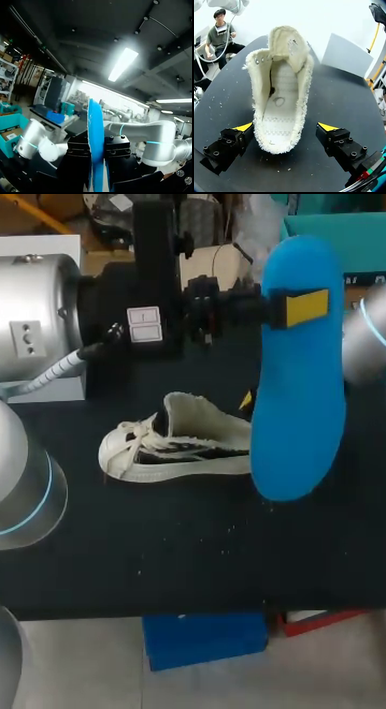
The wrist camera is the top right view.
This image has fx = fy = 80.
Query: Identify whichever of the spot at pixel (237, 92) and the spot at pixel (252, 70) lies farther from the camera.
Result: the spot at pixel (237, 92)
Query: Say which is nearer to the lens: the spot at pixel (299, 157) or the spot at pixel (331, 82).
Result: the spot at pixel (299, 157)
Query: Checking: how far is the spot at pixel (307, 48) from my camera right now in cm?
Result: 10.9 centimeters
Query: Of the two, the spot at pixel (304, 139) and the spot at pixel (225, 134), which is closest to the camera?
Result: the spot at pixel (225, 134)
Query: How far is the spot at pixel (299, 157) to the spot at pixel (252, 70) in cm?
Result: 15.5 centimeters
